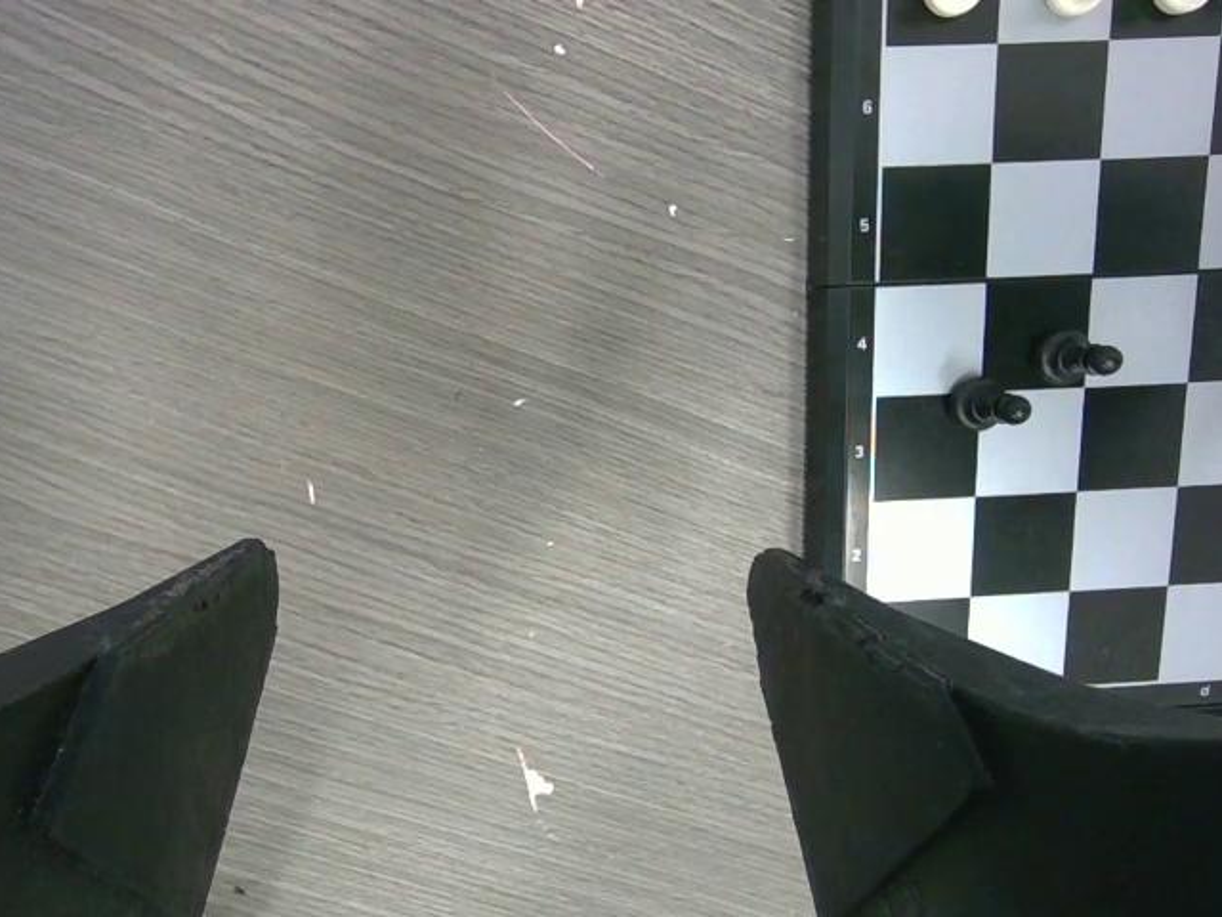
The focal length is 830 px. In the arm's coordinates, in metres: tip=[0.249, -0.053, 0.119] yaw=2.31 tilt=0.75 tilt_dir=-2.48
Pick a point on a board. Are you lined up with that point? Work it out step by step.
Board: at (1074, 167)
Where the gripper would land if lowered straight down: (491, 476)
Error right in the image ≈ 0.163 m
Error up in the image ≈ 0.091 m
Image right, in the arm's axes = (cos(yaw), sin(yaw)) = (cos(2.31), sin(2.31)) = (-0.674, 0.739)
Image up, in the arm's axes = (-sin(yaw), cos(yaw)) = (-0.739, -0.674)
Move = error right · image right + error up · image up = 0.163 · (-0.674, 0.739) + 0.091 · (-0.739, -0.674) = (-0.177, 0.059) m
Target = tip + move = (0.249, -0.053) + (-0.177, 0.059) = (0.072, 0.006) m
Distance to move = √((-0.177)² + 0.059²) = 0.187 m
Lined up (within 0.02 m)? 0.187 ≥ 0.02, so no
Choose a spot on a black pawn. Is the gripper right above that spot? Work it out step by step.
Black pawn: at (982, 405)
Where the gripper would land if lowered straight down: (491, 476)
Error right in the image ≈ 0.139 m
Error up in the image ≈ 0.023 m
Image right, in the arm's axes = (cos(yaw), sin(yaw)) = (cos(2.31), sin(2.31)) = (-0.674, 0.739)
Image up, in the arm's axes = (-sin(yaw), cos(yaw)) = (-0.739, -0.674)
Move = error right · image right + error up · image up = 0.139 · (-0.674, 0.739) + 0.023 · (-0.739, -0.674) = (-0.111, 0.087) m
Target = tip + move = (0.249, -0.053) + (-0.111, 0.087) = (0.138, 0.034) m
Distance to move = √((-0.111)² + 0.087²) = 0.141 m
Lined up (within 0.02 m)? 0.141 ≥ 0.02, so no
